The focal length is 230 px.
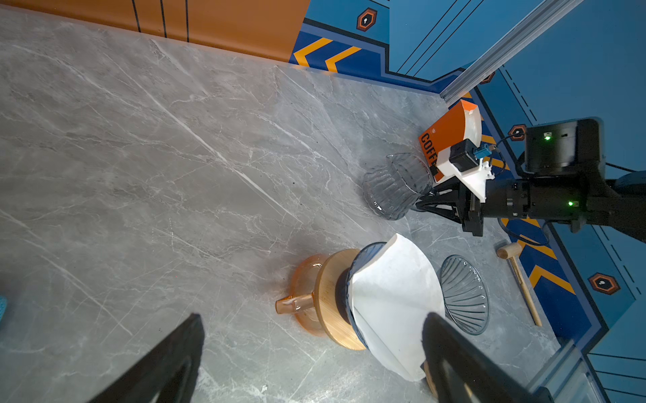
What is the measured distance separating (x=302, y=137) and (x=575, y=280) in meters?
0.76

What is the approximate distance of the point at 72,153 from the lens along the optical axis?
273mm

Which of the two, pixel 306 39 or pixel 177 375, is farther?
pixel 306 39

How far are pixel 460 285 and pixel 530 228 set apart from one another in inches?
17.26

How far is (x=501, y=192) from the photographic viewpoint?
34.1cm

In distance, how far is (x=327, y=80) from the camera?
1.734 feet

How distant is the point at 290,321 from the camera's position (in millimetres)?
311

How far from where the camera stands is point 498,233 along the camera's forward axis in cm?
61.1

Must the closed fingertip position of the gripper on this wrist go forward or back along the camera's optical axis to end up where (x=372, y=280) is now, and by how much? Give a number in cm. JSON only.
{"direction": "forward", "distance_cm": 9.8}

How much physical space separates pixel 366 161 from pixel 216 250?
0.34 metres

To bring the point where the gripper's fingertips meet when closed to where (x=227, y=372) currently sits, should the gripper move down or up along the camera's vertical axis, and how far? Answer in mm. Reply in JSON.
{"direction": "down", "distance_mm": 140}

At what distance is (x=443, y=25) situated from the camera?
547mm

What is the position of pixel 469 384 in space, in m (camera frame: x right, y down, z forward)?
(0.048, 0.055, 0.071)

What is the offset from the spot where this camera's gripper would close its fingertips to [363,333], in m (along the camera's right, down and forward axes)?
(0.038, 0.046, 0.078)

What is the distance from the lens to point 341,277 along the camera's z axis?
0.825ft

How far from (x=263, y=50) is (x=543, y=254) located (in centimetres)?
87.0

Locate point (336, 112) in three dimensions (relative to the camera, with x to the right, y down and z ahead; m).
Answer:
(0.048, -0.175, 0.502)

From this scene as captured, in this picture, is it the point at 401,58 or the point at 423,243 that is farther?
the point at 401,58

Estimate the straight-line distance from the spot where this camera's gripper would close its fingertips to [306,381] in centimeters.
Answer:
26.5

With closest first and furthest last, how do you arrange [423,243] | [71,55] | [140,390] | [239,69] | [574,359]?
[140,390]
[71,55]
[239,69]
[423,243]
[574,359]

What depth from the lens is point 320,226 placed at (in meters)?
0.38

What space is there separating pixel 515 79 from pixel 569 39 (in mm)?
114

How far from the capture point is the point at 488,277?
527 mm

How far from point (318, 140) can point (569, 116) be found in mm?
647

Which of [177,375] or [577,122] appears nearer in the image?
[177,375]

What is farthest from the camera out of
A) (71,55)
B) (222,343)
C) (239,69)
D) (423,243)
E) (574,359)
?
(574,359)

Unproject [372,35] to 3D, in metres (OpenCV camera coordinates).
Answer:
(0.134, -0.348, 0.521)
